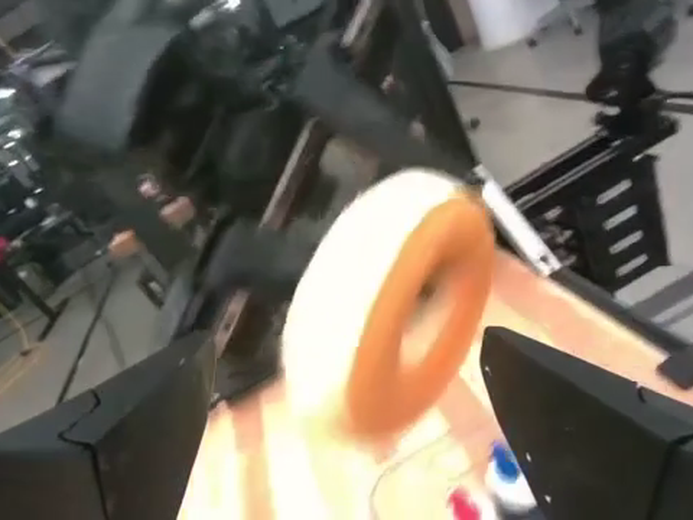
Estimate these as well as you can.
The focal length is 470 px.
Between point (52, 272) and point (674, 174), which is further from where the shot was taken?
point (52, 272)
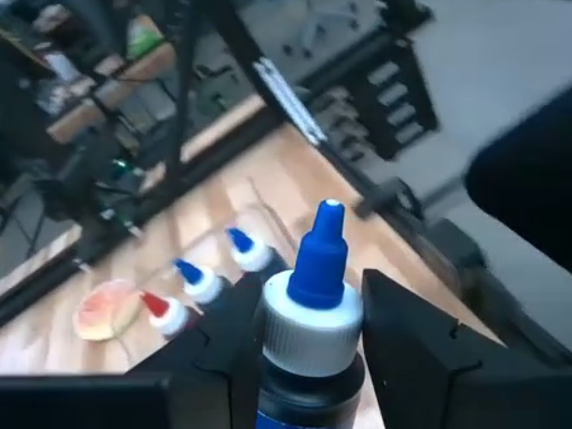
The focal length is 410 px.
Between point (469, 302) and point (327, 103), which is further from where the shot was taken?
point (327, 103)
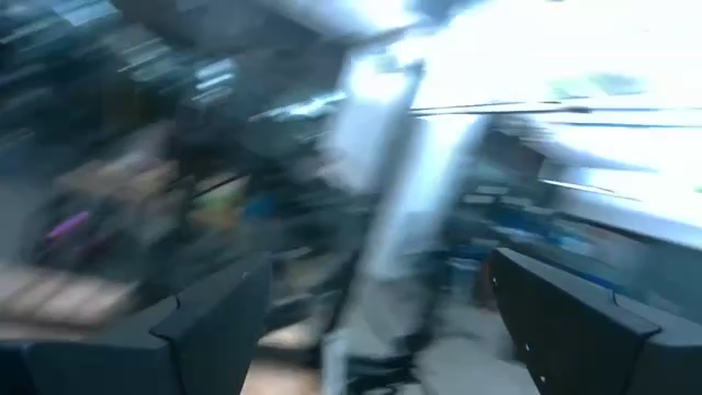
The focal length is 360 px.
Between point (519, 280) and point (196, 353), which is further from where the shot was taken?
point (519, 280)
